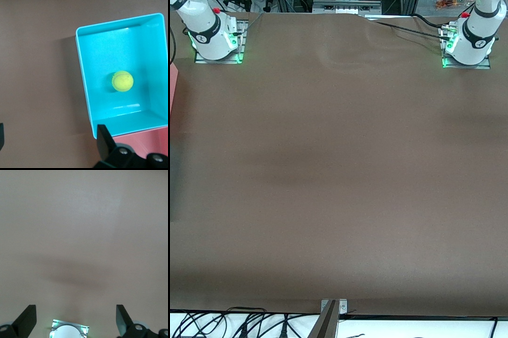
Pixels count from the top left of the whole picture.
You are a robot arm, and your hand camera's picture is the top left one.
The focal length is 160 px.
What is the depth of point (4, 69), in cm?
51.9
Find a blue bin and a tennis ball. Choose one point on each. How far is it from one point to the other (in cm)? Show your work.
Blue bin: at (82, 73), depth ≈ 45.0 cm
Tennis ball: at (122, 81), depth ≈ 47.5 cm
Offset in the image plane ≈ 12.5 cm
Depth offset = 47.5 - 45.0 = 2.5 cm
Total distance = sqrt(offset in the image plane^2 + depth offset^2) = sqrt(12.5^2 + 2.5^2) = 12.7 cm
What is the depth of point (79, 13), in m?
0.512
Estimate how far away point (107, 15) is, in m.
0.516
